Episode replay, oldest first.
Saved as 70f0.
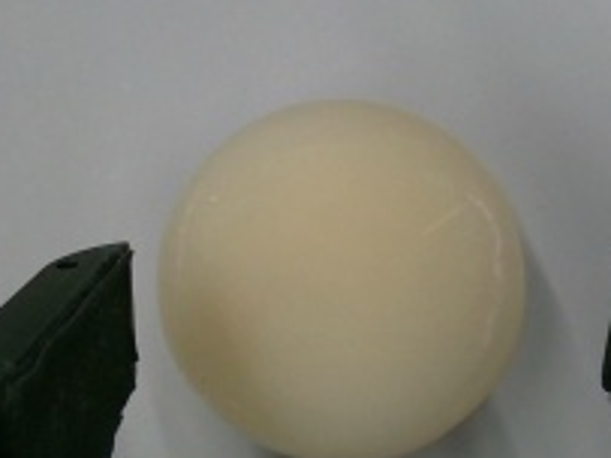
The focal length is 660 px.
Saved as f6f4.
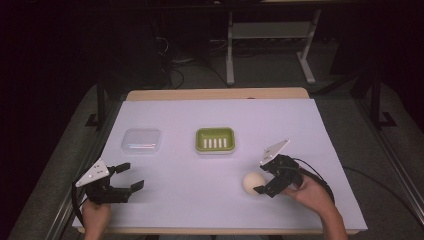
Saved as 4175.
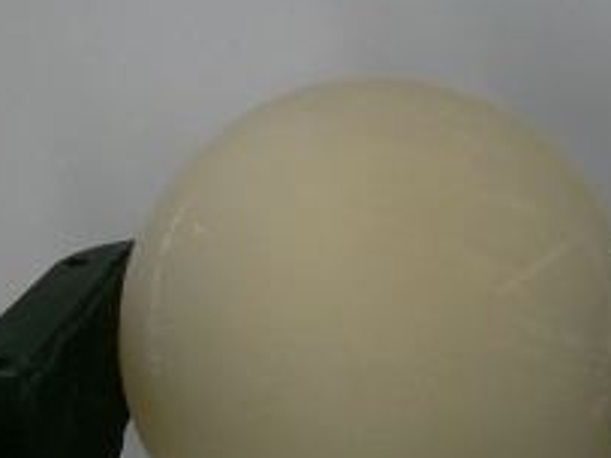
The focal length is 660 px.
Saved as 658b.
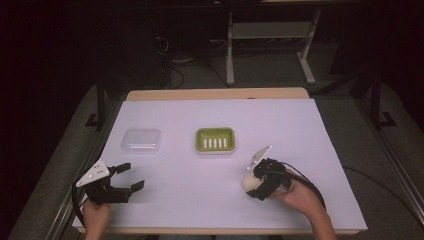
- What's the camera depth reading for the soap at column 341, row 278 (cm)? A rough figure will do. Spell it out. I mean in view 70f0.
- eleven centimetres
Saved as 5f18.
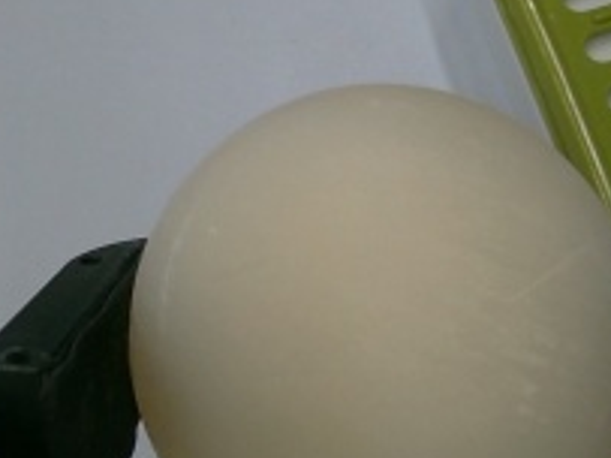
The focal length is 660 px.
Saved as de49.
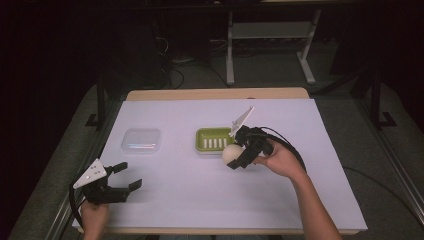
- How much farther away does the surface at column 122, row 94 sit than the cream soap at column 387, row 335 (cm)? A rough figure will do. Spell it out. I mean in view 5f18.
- fourteen centimetres
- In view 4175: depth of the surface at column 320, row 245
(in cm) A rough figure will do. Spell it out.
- seven centimetres
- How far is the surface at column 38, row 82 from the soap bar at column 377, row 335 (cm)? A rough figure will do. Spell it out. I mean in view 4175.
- nine centimetres
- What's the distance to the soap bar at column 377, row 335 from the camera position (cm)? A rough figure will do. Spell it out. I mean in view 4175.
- seven centimetres
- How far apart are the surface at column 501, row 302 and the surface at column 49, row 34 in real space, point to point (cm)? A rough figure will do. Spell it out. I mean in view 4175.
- ten centimetres
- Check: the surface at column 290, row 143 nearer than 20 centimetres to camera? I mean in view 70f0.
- yes
